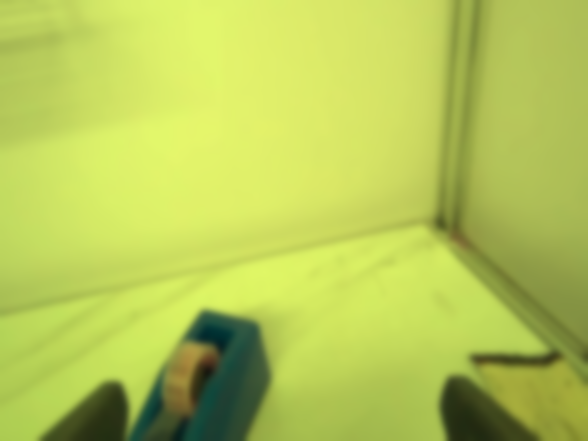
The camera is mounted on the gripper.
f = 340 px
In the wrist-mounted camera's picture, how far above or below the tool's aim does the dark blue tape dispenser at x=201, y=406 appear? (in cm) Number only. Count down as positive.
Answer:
12.8
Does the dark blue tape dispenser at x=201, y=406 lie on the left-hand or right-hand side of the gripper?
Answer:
left
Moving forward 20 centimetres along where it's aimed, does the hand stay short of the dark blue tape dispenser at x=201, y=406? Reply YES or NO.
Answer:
NO
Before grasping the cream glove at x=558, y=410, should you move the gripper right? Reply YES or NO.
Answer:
YES
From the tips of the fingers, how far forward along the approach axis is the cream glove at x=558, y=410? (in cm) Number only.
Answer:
10.1
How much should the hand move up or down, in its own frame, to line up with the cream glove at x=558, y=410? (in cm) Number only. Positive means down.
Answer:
15.3
